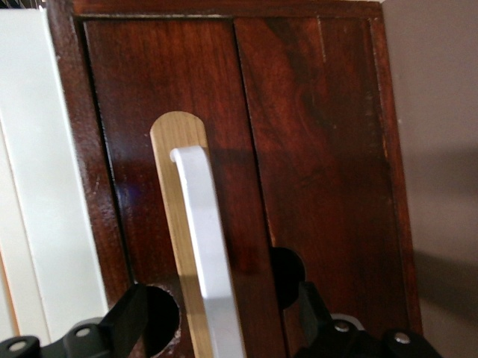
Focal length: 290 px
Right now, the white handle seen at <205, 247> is 0.039 metres from the gripper tips.
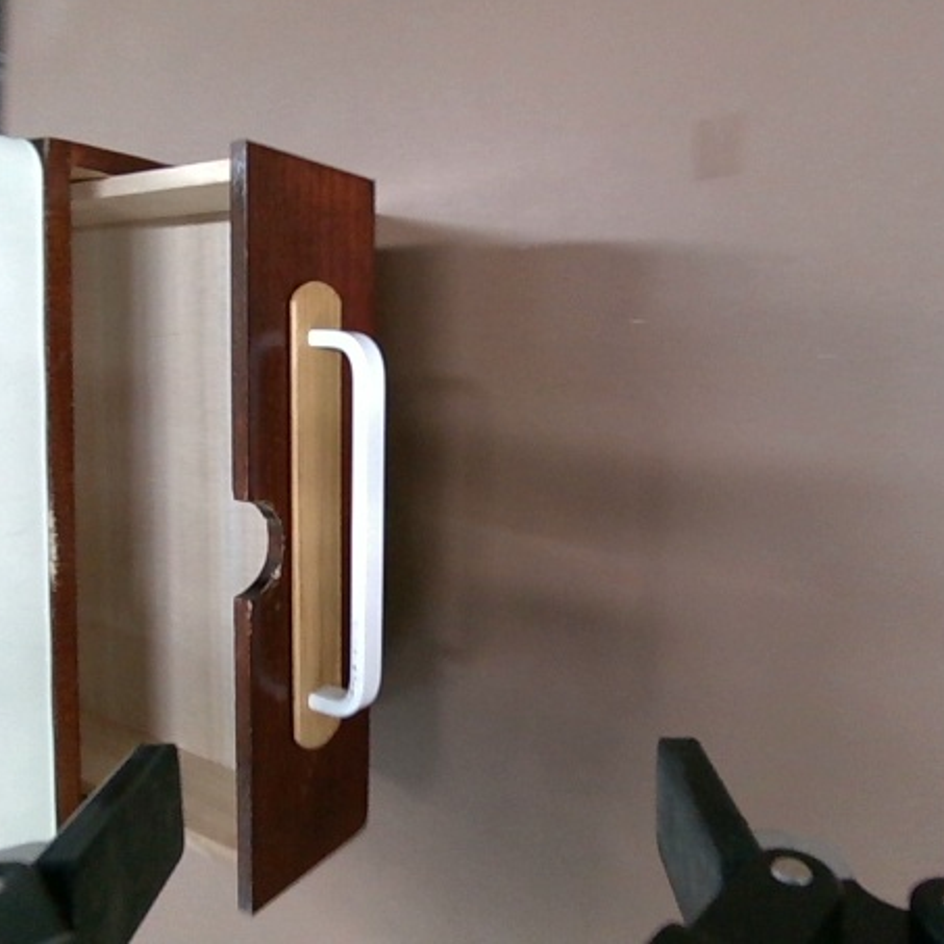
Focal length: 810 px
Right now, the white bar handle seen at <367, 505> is 0.188 metres from the gripper tips.
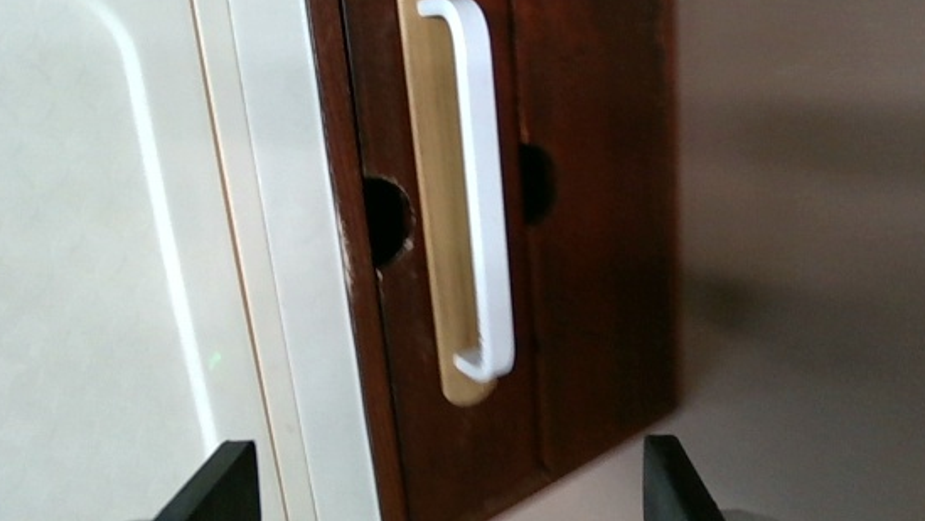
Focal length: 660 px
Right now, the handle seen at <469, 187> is 0.120 metres from the gripper tips.
